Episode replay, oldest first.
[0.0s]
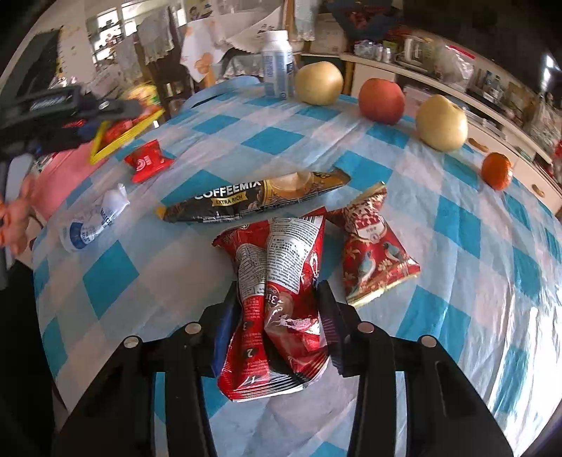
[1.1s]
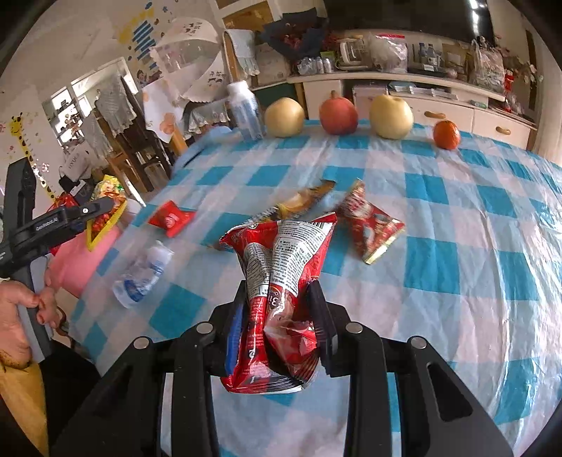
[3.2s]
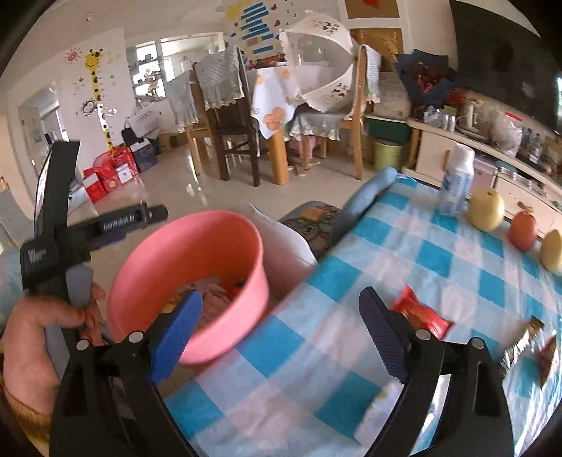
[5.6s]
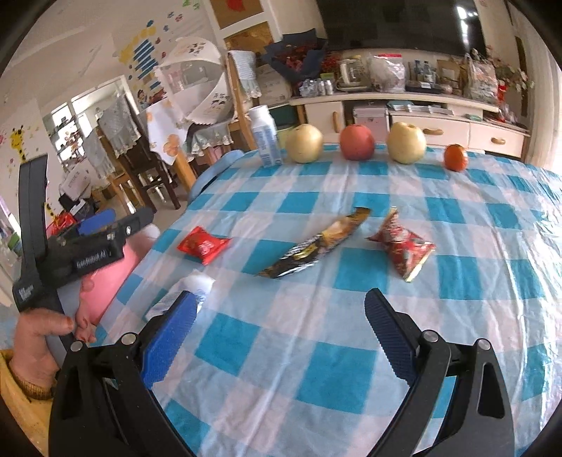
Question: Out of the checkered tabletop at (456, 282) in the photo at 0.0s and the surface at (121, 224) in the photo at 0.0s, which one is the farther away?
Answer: the surface at (121, 224) in the photo at 0.0s

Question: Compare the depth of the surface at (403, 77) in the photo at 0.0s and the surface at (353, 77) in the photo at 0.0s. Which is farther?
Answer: the surface at (353, 77) in the photo at 0.0s

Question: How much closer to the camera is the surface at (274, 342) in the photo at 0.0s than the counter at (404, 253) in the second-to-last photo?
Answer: 0.186 metres

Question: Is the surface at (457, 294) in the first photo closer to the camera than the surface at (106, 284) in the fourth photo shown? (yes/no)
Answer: yes

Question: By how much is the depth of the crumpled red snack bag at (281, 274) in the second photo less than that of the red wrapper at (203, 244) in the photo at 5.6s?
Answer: 0.173 metres

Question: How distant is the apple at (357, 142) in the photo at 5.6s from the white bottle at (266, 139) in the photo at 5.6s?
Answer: 0.185 metres

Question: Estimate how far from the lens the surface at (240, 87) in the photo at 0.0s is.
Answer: 0.419 metres

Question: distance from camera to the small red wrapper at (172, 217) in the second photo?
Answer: 0.268 metres

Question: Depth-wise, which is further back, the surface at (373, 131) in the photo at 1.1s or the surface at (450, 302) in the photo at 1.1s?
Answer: the surface at (373, 131) in the photo at 1.1s

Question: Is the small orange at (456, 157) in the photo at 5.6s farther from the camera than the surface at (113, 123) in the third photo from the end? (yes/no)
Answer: no

